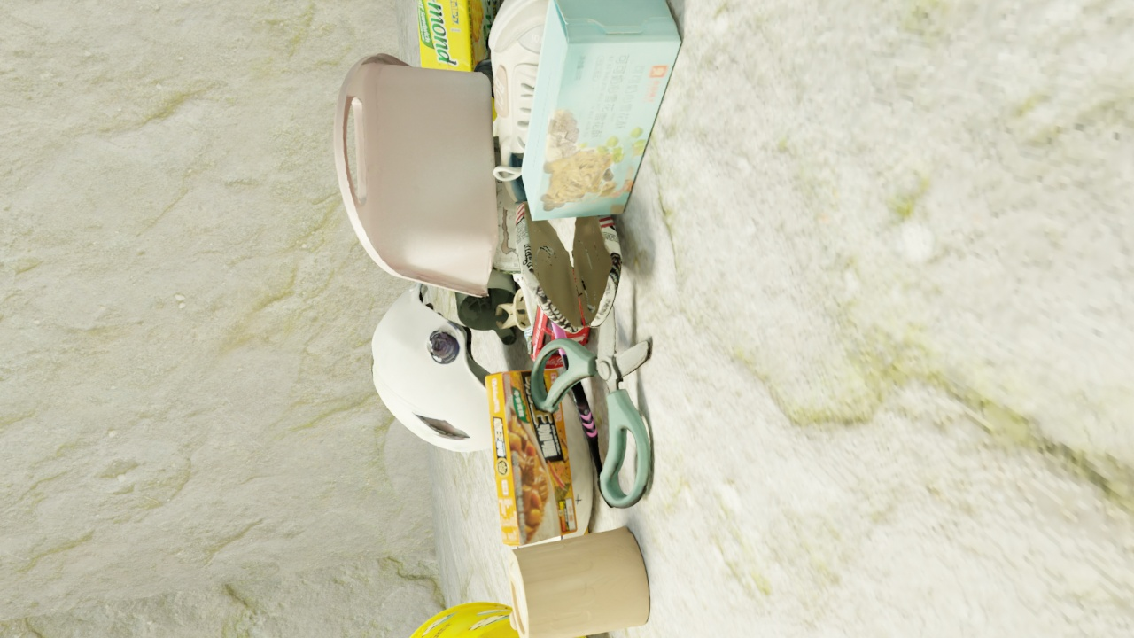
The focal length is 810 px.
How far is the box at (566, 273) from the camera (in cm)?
64.6
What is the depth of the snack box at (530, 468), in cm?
74.4
